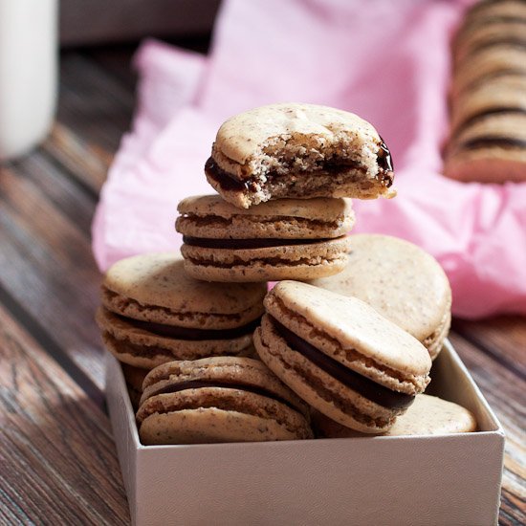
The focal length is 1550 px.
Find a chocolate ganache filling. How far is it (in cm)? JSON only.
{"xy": [319, 167], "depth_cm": 39.1}
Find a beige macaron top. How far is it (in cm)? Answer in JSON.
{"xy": [265, 218], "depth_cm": 38.5}
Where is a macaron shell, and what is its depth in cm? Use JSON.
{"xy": [307, 188], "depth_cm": 39.2}
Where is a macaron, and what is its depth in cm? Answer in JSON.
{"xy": [298, 155], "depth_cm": 38.6}
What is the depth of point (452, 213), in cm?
51.8
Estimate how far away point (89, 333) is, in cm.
48.7
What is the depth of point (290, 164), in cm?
38.8
